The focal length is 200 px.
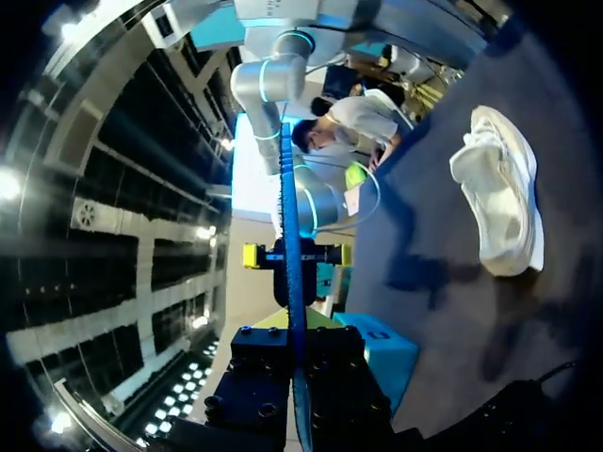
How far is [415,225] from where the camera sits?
19.71 inches

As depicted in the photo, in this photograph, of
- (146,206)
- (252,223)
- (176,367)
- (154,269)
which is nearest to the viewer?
(252,223)

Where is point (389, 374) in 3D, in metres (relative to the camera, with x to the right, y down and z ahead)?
(0.207, 0.331, 0.336)

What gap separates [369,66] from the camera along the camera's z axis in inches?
72.41

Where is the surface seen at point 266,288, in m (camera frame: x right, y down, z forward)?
(-0.427, 0.737, 2.437)

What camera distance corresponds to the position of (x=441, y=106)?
35.5cm

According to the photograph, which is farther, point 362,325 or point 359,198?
point 359,198

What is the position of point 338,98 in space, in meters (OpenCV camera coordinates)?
(0.533, -1.813, 2.261)

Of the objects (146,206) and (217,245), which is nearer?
(146,206)

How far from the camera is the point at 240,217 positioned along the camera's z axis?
7.752 ft

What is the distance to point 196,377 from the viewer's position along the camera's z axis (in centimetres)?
450.2

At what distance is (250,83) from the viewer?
0.373 metres

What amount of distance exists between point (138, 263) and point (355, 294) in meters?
5.004

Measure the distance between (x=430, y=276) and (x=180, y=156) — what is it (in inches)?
226.08

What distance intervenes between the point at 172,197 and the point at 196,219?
126.1cm

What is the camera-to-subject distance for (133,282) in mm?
3432

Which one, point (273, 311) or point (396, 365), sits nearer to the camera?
point (396, 365)

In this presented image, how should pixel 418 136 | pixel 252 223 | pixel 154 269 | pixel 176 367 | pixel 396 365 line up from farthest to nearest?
pixel 176 367 > pixel 154 269 > pixel 252 223 > pixel 418 136 > pixel 396 365

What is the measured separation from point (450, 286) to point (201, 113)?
6118mm

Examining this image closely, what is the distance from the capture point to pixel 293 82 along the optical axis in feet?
1.225

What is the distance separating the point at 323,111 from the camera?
73.74 inches

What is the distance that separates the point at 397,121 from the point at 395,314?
0.994m

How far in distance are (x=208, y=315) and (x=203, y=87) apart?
763.6 centimetres
